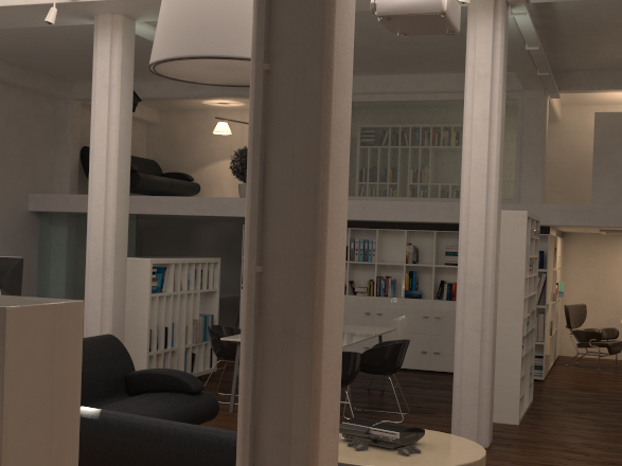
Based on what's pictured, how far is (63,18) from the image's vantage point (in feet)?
40.0

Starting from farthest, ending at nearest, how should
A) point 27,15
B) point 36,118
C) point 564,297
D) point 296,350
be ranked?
point 564,297 > point 36,118 > point 27,15 > point 296,350

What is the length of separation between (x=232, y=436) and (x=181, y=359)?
8750 millimetres

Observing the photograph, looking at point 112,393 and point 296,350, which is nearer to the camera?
point 296,350

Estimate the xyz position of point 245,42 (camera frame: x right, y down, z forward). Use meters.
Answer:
(-0.53, -1.52, 7.55)

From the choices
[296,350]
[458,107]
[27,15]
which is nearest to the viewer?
[296,350]

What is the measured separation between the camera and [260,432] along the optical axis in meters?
4.41

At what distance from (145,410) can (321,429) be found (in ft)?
15.1

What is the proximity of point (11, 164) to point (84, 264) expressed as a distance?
7.87 feet

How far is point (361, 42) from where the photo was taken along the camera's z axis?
14.6 meters

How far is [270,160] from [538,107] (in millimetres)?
12887

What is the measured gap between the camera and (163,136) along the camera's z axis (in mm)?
23126

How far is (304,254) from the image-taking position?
14.3 feet

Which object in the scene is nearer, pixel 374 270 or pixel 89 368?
pixel 89 368

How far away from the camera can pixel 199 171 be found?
898 inches

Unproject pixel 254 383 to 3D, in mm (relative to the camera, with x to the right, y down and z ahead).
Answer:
(-264, 709, 4392)

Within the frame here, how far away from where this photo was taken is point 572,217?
50.5ft

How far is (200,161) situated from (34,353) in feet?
63.5

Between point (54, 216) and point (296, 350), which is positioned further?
point (54, 216)

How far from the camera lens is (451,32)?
786cm

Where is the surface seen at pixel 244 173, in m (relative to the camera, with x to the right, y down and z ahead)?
(-1.34, -1.20, 18.81)

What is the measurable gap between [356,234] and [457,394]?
281 inches

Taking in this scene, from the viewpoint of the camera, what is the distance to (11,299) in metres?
3.87
